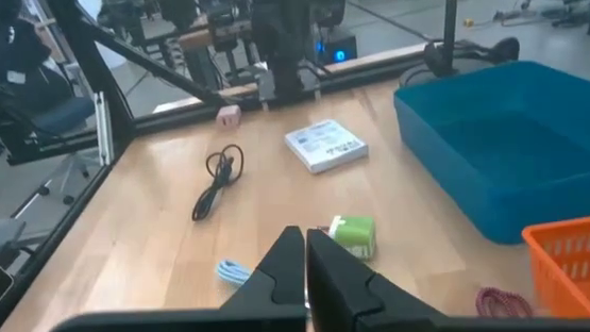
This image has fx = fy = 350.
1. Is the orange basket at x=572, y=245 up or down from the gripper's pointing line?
down
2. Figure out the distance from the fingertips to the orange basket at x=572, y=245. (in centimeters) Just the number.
23.9
